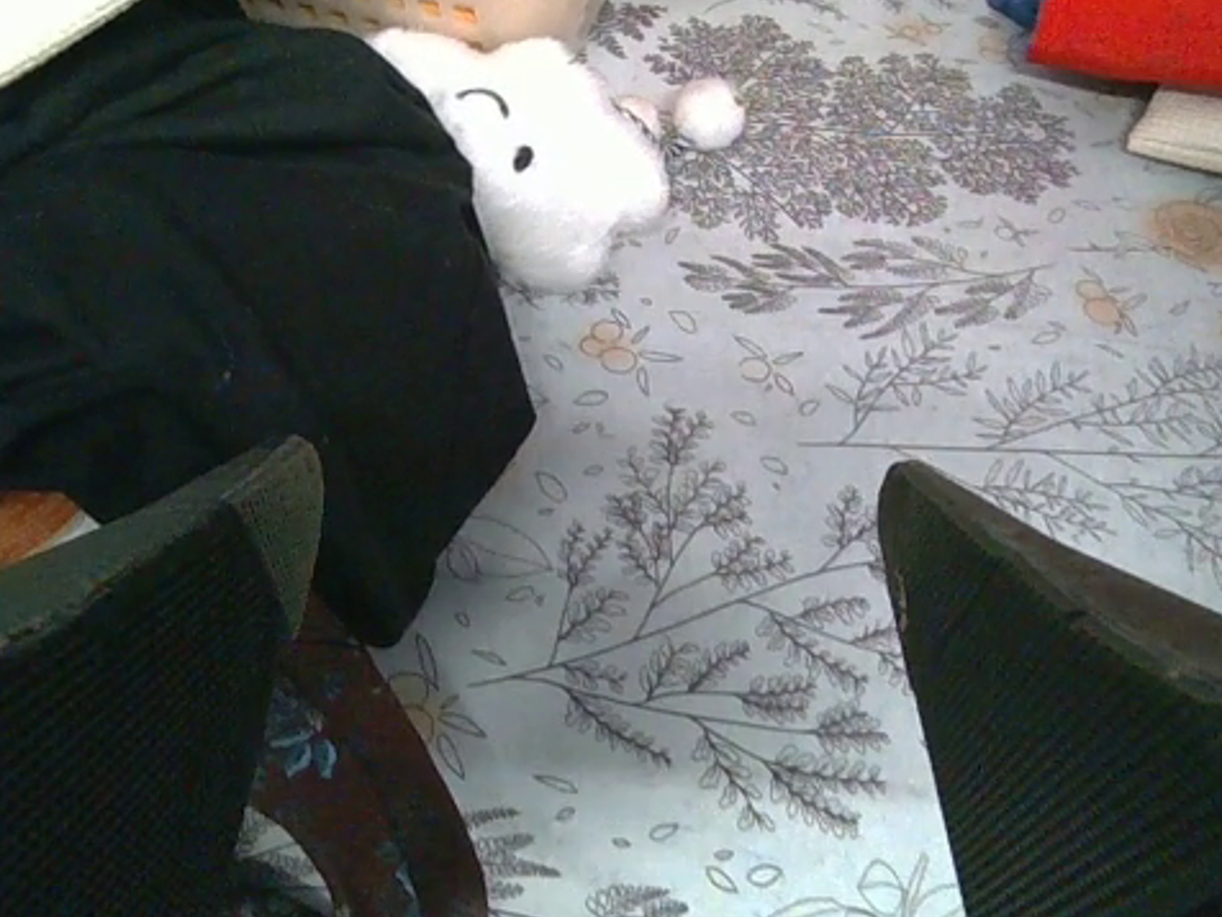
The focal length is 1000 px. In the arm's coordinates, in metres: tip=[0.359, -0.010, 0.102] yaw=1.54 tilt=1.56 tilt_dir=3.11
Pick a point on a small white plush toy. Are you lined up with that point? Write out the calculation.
Small white plush toy: at (545, 173)
Spot straight below the gripper: (561, 673)
Error right in the image ≈ -0.011 m
Error up in the image ≈ 0.109 m
Image right, in the arm's axes = (cos(yaw), sin(yaw)) = (cos(1.54), sin(1.54)) = (0.031, 1.000)
Image up, in the arm's axes = (-sin(yaw), cos(yaw)) = (-1.000, 0.031)
Move = error right × image right + error up × image up = -0.011 × (0.031, 1.000) + 0.109 × (-1.000, 0.031) = (-0.109, -0.008) m
Target = tip + move = (0.359, -0.010) + (-0.109, -0.008) = (0.250, -0.018) m
Distance to move = √((-0.109)² + (-0.008)²) = 0.109 m
Lined up (within 0.02 m)? 0.109 ≥ 0.02, so no
